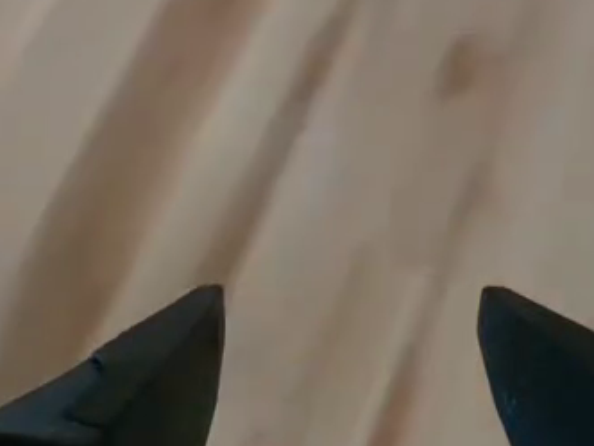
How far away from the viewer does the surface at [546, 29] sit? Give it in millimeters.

328 mm.

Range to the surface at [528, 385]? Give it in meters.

0.087 m.

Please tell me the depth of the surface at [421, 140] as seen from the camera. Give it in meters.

0.300 m.

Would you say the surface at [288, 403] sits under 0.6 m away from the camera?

Yep.

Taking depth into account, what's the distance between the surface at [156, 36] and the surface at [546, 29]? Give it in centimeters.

21.8 cm.

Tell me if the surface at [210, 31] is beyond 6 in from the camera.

Yep.

